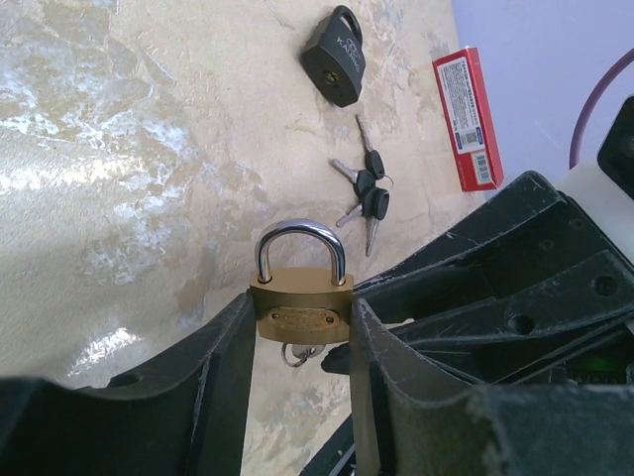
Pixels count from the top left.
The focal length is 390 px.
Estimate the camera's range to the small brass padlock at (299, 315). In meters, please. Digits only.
0.135
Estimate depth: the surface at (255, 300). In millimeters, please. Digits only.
135
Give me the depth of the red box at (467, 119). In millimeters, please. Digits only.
515
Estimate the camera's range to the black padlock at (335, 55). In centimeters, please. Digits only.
29.1
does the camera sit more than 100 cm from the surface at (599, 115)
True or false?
False
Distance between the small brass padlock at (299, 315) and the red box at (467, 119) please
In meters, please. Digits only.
0.470
